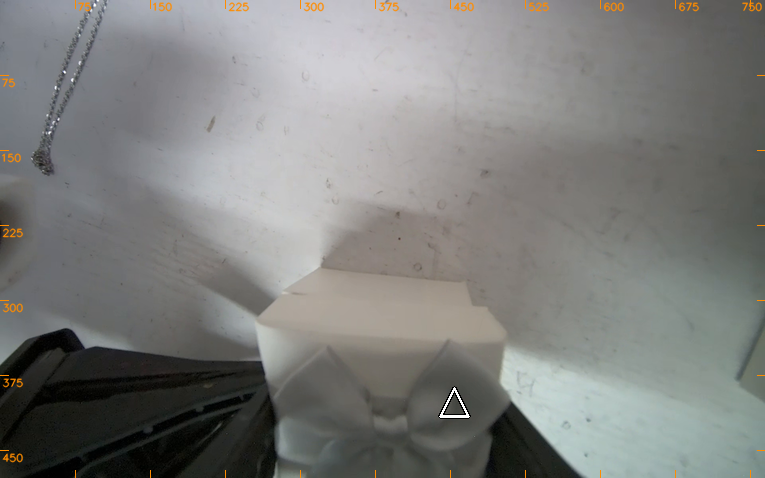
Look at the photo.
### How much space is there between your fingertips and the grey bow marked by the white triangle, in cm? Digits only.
3.3

